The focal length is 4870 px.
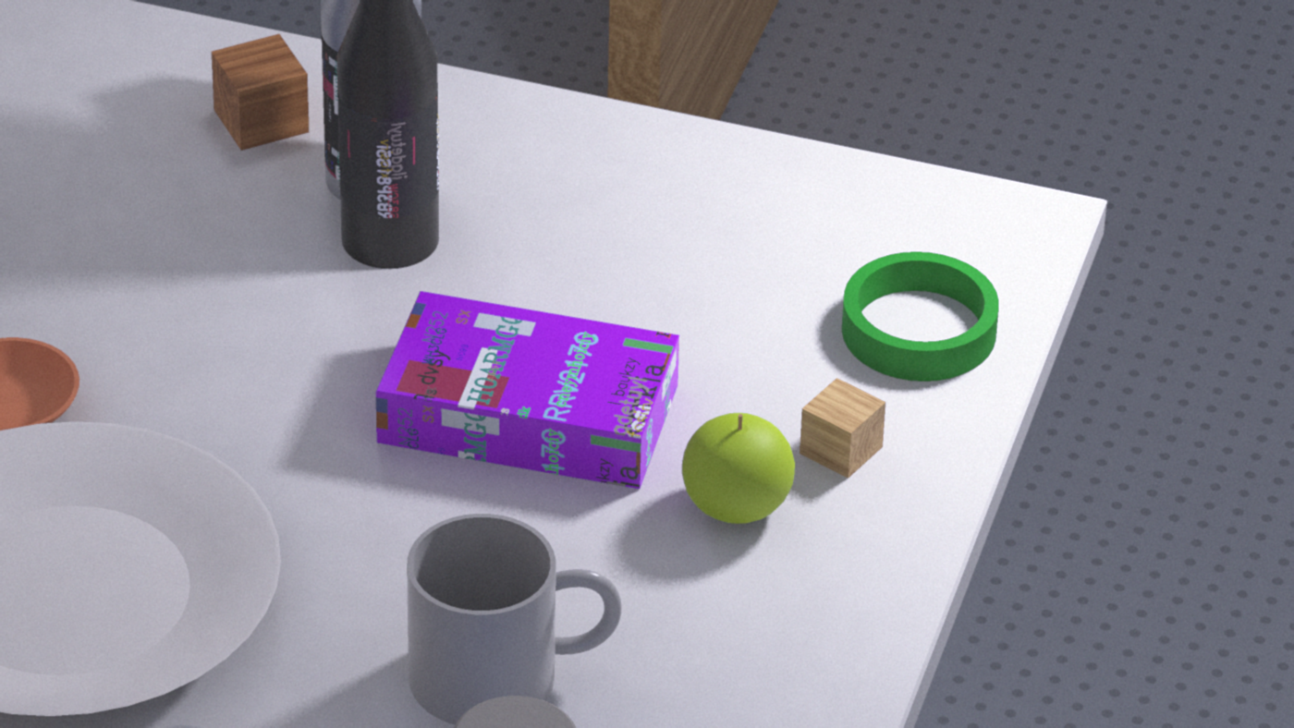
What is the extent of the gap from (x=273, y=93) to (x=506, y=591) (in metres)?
0.471

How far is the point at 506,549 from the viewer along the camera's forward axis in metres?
2.680

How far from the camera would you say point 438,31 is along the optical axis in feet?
15.379

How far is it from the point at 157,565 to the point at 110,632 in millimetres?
59

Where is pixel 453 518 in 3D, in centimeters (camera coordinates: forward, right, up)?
(266.6, -10.6, -8.5)

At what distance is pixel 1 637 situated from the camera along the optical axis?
2.705m

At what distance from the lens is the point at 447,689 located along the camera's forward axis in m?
2.650

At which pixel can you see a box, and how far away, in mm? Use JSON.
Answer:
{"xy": [528, 389], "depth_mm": 2819}

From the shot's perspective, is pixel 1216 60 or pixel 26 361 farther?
pixel 1216 60

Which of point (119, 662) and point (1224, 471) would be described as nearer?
point (119, 662)

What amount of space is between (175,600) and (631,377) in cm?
30.1

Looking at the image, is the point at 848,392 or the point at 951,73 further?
the point at 951,73

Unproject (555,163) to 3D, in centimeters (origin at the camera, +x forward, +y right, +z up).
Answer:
(304.8, -5.8, 12.6)

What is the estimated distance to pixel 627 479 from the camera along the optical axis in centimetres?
281.2

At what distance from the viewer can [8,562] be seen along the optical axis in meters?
2.752

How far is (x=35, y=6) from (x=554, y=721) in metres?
0.847

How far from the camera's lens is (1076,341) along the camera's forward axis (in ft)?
14.282

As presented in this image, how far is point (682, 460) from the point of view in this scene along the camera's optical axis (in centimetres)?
278.3
